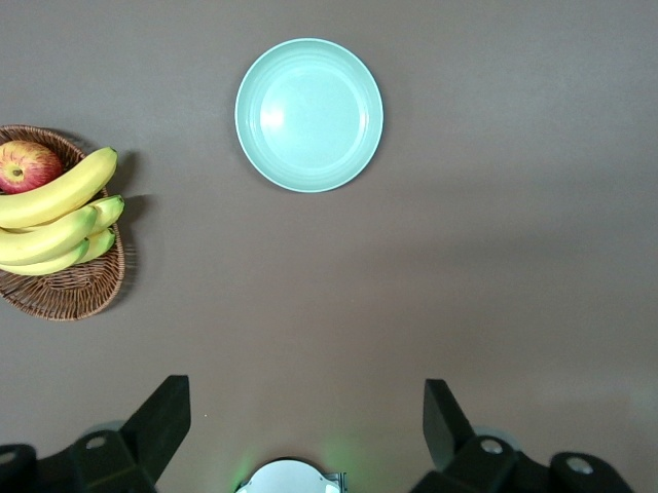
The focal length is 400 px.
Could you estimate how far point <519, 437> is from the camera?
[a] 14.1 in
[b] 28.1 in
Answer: [b] 28.1 in
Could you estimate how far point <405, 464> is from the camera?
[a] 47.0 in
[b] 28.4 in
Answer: [b] 28.4 in
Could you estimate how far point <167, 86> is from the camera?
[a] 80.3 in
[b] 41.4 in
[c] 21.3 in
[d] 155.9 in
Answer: [c] 21.3 in
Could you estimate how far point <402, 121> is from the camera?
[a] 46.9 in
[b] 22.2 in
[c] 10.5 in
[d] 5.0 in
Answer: [b] 22.2 in
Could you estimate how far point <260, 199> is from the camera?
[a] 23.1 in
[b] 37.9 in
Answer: [a] 23.1 in
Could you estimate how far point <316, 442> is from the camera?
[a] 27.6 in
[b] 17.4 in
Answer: [a] 27.6 in
